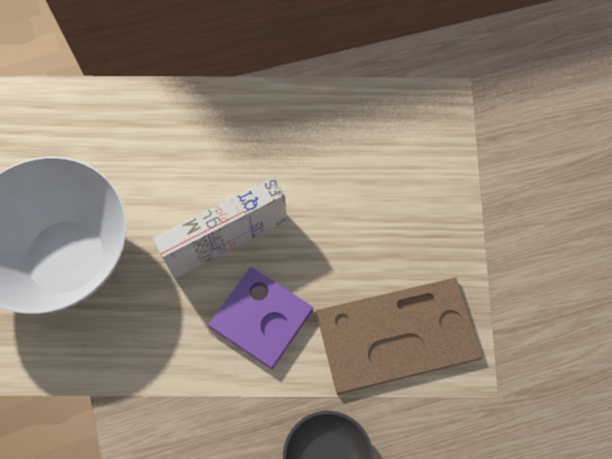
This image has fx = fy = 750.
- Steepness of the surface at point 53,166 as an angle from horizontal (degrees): 72
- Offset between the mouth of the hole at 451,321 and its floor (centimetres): 0.3
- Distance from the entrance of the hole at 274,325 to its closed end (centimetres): 0.6
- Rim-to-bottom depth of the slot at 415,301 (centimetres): 0.6
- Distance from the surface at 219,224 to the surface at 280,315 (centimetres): 11.0
